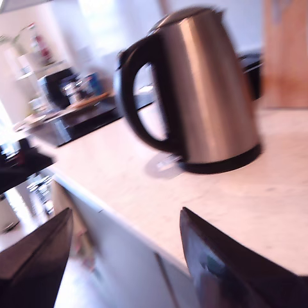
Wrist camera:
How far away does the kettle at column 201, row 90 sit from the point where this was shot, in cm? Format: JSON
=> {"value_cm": 44}
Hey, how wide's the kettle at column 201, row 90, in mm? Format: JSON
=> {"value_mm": 204}
